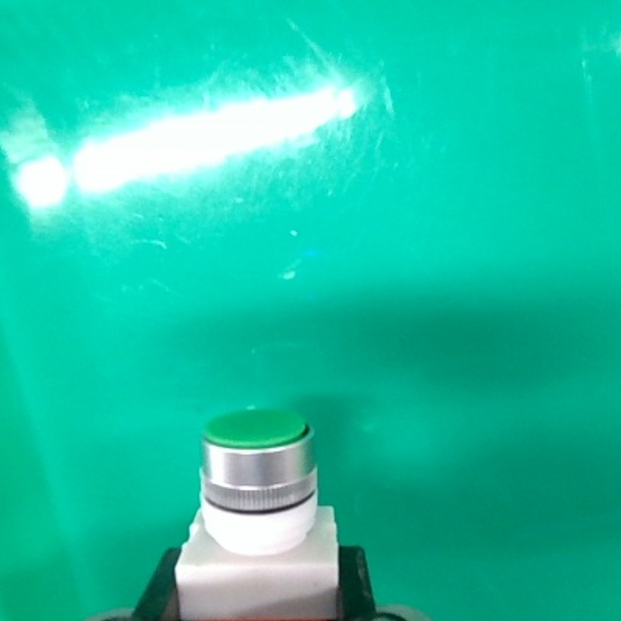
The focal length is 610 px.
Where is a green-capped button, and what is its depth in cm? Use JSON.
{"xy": [248, 428], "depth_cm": 14.0}
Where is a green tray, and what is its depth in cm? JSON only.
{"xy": [483, 237], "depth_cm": 17.9}
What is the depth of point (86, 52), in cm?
17.1
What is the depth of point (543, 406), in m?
0.191
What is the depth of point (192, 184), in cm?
17.9
